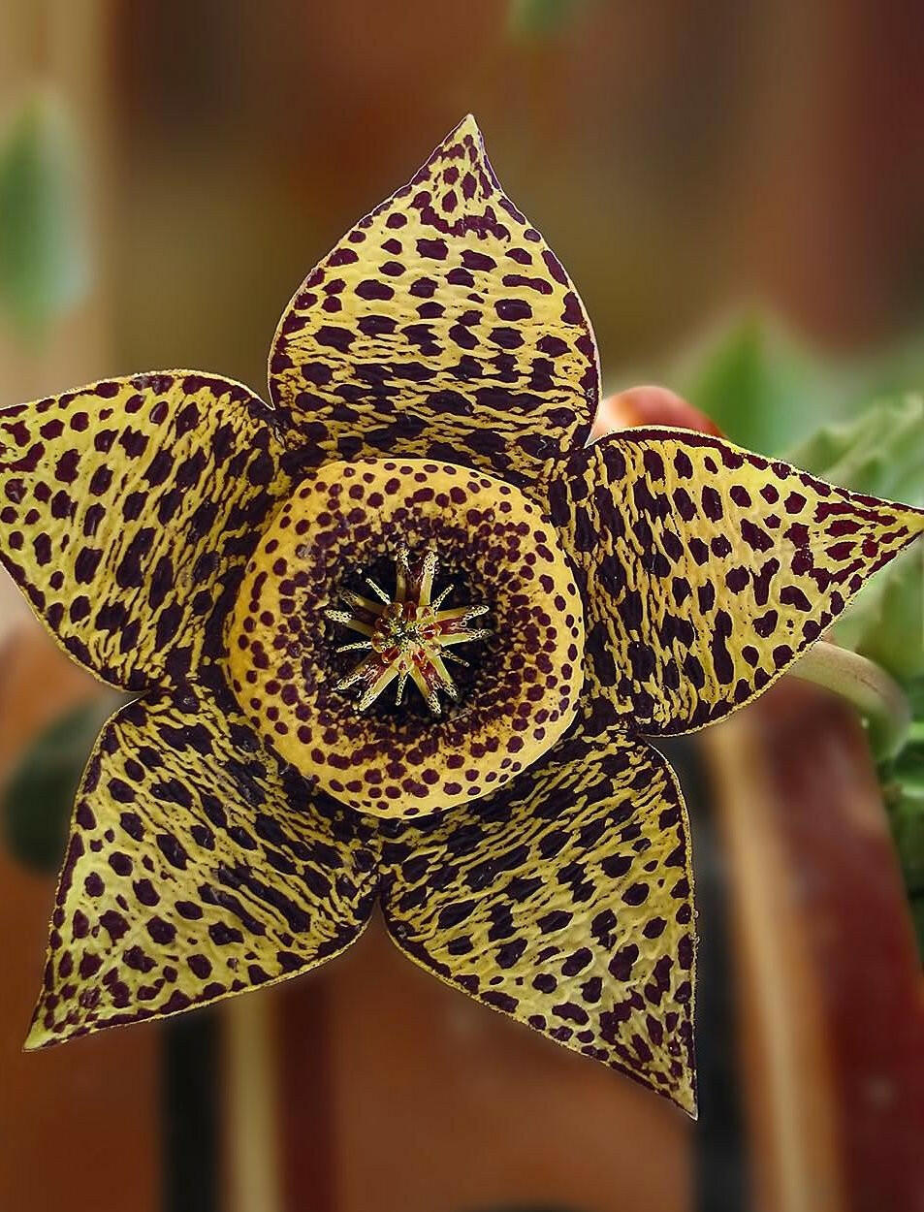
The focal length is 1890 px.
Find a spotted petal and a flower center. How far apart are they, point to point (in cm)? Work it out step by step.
Spotted petal: at (565, 908), depth ≈ 13.4 cm
Flower center: at (406, 635), depth ≈ 13.4 cm
Gap across the image ≈ 2.2 cm
Depth gap = 13.4 − 13.4 = 0.0 cm
Distance = √(gap across the image² + depth gap²) = √(2.2² + 0.0²) = 2.2 cm
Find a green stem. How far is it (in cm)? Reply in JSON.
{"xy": [861, 692], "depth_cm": 14.9}
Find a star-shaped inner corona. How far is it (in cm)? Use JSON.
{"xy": [406, 634], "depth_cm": 13.4}
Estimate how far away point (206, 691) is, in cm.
13.6
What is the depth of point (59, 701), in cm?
15.7
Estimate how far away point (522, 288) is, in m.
0.128
